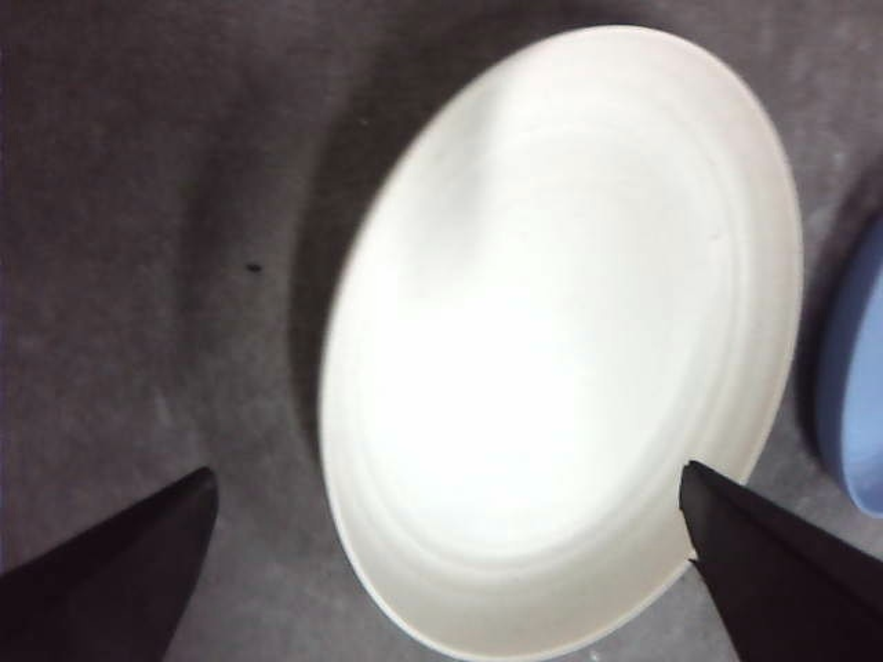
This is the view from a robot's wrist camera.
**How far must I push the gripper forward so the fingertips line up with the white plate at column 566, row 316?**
In the gripper's forward direction, the gap from the tips to the white plate measures 107 millimetres.

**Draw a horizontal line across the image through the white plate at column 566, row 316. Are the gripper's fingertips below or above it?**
In the image, the gripper's fingertips are below the white plate at column 566, row 316.

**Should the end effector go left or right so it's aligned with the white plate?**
To grasp the white plate, the jaws have to slide right.

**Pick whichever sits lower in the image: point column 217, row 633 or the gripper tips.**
In the image, point column 217, row 633 appears lower than the gripper tips.

